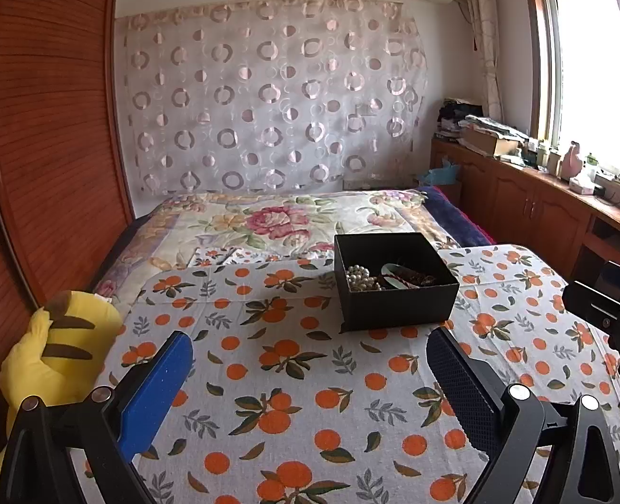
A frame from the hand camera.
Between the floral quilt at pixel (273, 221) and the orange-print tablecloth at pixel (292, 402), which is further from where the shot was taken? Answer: floral quilt
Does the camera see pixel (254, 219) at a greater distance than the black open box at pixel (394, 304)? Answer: yes
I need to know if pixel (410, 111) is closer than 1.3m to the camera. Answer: no
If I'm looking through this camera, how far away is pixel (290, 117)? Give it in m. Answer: 1.98
